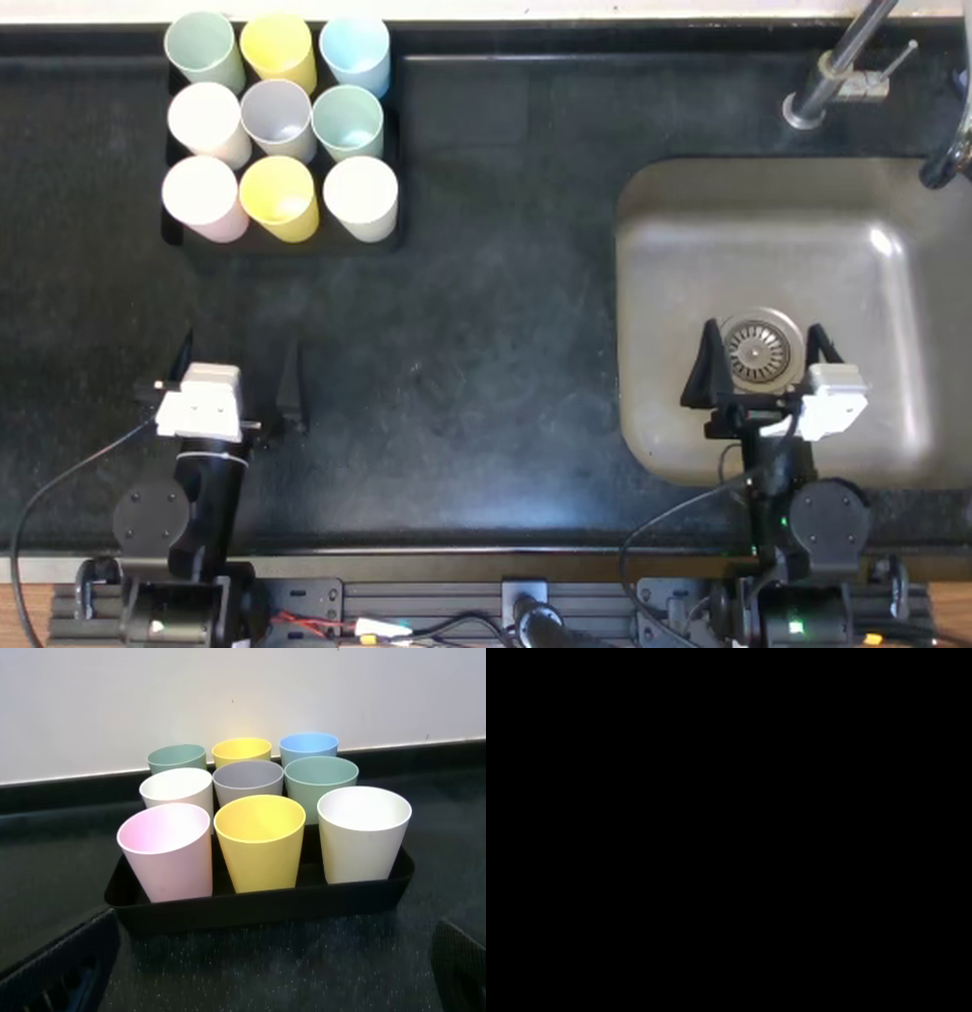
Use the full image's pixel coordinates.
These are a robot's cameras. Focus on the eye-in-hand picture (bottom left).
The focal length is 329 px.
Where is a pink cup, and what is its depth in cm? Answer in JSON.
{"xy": [168, 852], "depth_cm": 23.4}
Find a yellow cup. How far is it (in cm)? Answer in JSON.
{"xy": [262, 843], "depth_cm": 23.2}
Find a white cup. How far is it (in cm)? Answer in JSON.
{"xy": [365, 832], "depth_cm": 24.3}
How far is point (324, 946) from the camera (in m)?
0.263
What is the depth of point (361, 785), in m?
0.491
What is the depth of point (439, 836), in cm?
37.8
